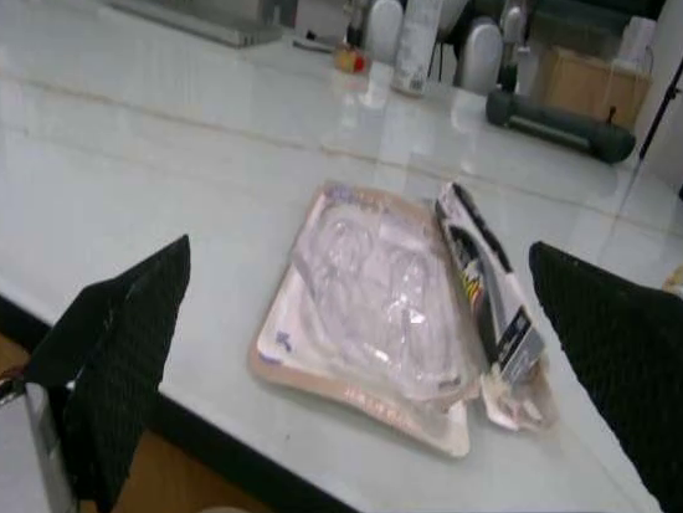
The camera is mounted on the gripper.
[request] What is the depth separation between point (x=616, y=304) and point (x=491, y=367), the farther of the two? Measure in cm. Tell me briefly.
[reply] By about 9.7 cm.
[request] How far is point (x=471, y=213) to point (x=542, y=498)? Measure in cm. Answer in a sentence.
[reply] That's roughly 16.4 cm.
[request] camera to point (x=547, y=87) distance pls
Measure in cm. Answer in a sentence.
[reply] It's roughly 184.4 cm from the lens.
